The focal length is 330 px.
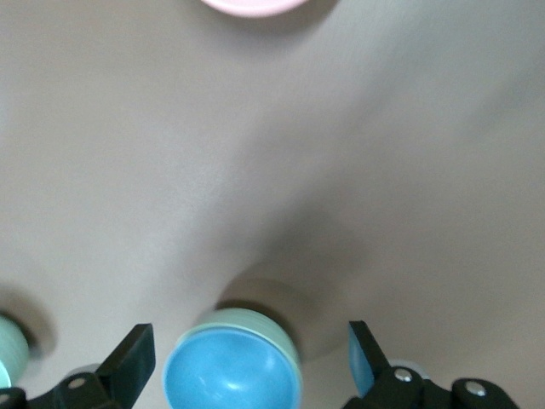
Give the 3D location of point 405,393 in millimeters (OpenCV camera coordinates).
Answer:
(38, 55, 95)

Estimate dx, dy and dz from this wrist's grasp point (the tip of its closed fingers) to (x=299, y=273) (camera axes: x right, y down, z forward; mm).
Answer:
(35, 5, 155)

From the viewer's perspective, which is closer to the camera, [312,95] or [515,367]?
[312,95]

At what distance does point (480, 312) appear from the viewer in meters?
0.300

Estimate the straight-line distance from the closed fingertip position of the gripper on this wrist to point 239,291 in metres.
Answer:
0.178

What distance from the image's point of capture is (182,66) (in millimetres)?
272

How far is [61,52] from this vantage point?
28.5 cm

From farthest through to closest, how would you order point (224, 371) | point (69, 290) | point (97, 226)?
point (69, 290), point (97, 226), point (224, 371)

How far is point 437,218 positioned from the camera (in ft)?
0.914

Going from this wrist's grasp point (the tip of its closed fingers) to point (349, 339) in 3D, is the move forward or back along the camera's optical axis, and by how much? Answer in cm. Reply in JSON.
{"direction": "back", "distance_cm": 2.0}

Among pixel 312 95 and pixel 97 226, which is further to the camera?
pixel 97 226

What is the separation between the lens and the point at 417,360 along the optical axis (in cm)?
32.9

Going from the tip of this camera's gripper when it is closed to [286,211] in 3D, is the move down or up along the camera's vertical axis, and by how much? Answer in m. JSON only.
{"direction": "up", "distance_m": 0.054}

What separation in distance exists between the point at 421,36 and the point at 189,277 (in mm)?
297

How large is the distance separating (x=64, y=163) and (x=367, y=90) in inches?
11.32

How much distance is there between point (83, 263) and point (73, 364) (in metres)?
0.152

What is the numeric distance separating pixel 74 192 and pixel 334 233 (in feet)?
0.846

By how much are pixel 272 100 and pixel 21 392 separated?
9.24 inches

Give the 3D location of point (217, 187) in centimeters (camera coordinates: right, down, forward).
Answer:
(-5.3, -1.7, 30.7)

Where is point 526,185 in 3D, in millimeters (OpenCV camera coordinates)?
(197, -16, 255)

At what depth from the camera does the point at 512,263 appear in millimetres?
280

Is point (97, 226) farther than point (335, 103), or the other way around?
point (97, 226)

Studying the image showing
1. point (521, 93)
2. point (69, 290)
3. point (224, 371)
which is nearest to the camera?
point (521, 93)

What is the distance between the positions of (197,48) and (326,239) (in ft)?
0.640

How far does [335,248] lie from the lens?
0.999 ft

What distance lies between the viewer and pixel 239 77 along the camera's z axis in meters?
0.267

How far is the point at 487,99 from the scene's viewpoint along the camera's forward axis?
0.239 metres
